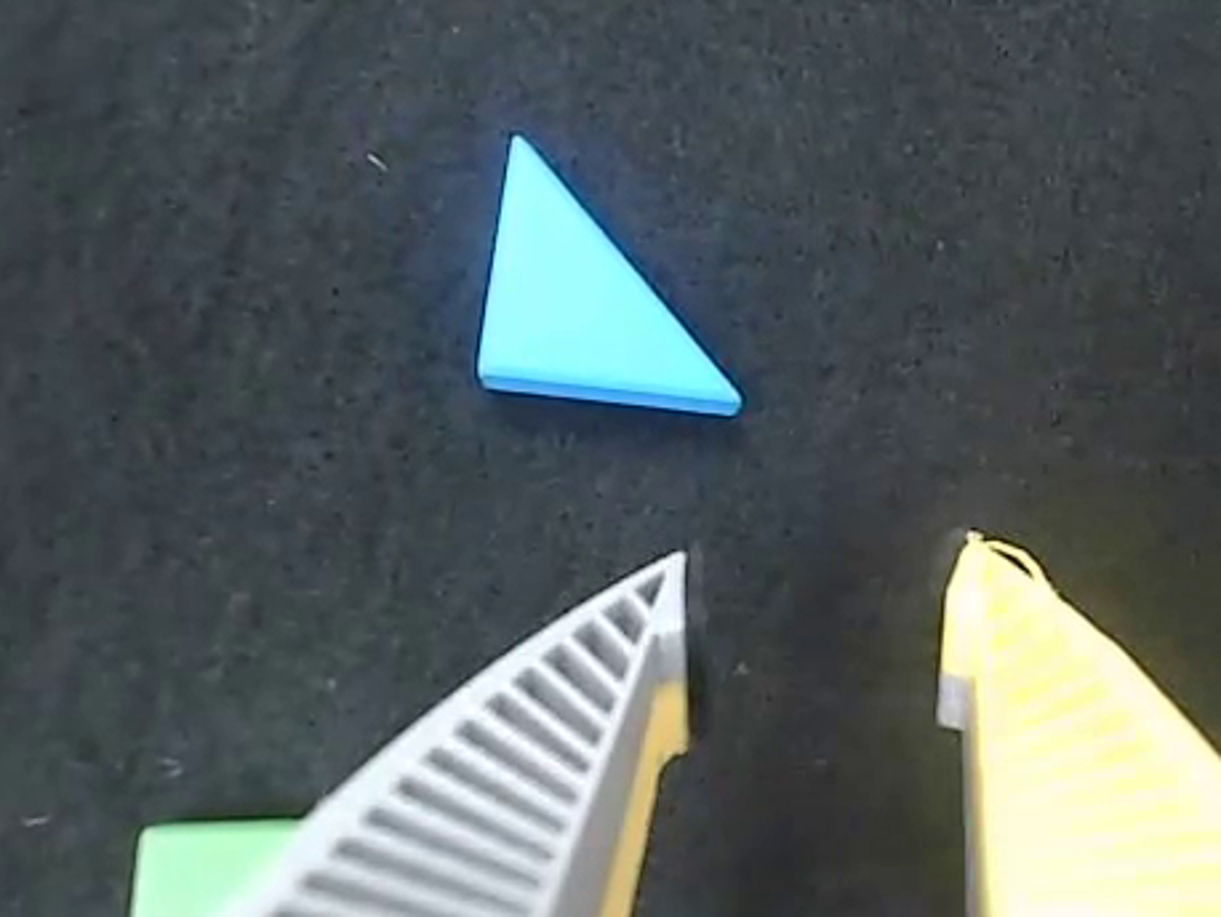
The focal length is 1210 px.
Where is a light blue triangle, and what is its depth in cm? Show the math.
Position in the image: (585, 302)
Endpoints: (488, 389), (633, 267)
Apparent span = √((633 − 488)² + (389 − 267)²) = 189 px
Real span ≈ 2.5 cm
Distance from the camera = focal length × real span / apparent span = 1210 × 2.5 / 189 = 16.0 cm
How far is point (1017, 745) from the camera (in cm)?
10.6
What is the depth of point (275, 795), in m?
0.147
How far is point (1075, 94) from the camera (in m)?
0.185
